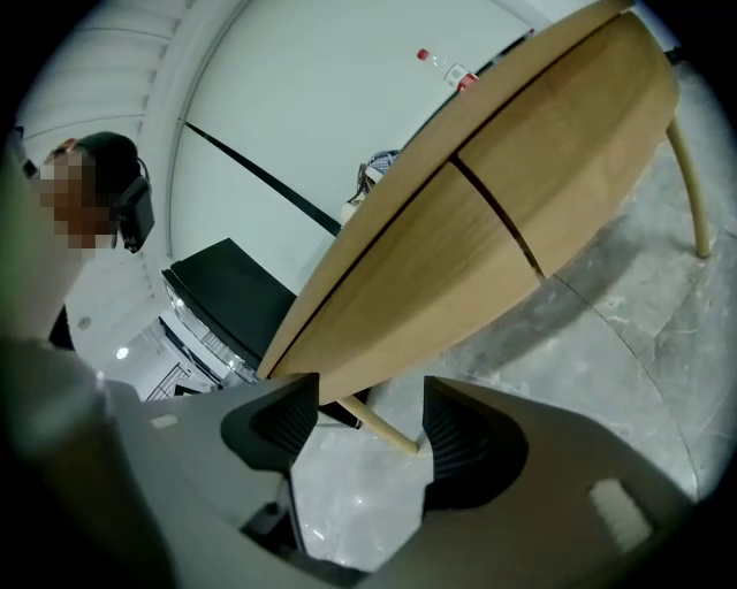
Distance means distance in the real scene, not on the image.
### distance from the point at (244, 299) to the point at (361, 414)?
Just about 62.7 cm.

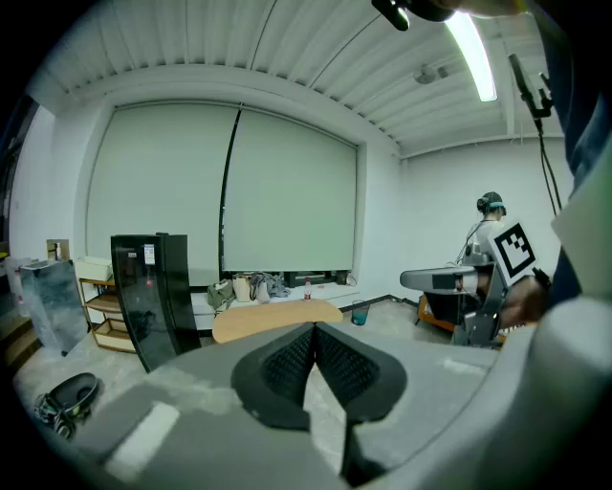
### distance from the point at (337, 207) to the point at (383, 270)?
Just about 128.2 cm.

